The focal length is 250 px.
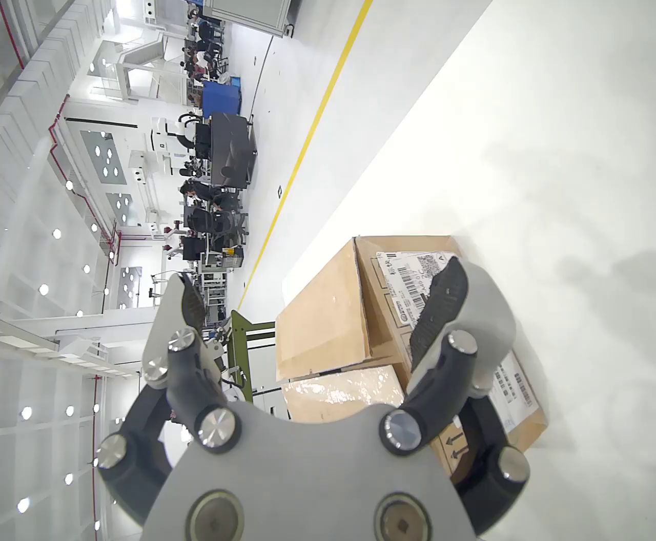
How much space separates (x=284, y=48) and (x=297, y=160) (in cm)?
125.5

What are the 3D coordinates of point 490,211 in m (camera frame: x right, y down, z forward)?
(0.201, -0.056, 0.273)

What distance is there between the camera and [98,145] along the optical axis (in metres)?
4.88

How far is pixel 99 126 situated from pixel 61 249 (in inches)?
103.86

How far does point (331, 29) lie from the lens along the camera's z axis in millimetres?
1591

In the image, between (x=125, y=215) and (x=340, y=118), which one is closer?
(x=340, y=118)

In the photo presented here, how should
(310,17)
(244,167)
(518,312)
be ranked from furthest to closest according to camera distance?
(244,167) → (310,17) → (518,312)

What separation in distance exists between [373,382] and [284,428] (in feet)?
0.68

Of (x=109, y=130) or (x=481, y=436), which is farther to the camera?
(x=109, y=130)

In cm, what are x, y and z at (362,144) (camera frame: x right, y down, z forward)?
(24.7, -63.9, 134.1)

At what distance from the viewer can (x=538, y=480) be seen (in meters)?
0.23

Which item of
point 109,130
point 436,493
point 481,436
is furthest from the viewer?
point 109,130

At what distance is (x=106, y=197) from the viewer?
5554 millimetres

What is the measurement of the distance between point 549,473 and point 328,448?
1.148 ft

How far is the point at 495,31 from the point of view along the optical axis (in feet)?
0.78

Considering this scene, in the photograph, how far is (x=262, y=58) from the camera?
3022 millimetres

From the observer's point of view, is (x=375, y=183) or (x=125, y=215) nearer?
(x=375, y=183)

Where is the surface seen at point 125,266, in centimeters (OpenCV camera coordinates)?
(-462.7, 17.0, 577.5)

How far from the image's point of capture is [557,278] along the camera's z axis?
0.22 metres

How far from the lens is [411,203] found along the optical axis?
379 mm

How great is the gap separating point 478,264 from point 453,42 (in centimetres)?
103.5

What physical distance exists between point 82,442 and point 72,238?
458.2 cm

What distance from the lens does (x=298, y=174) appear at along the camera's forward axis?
2145 millimetres
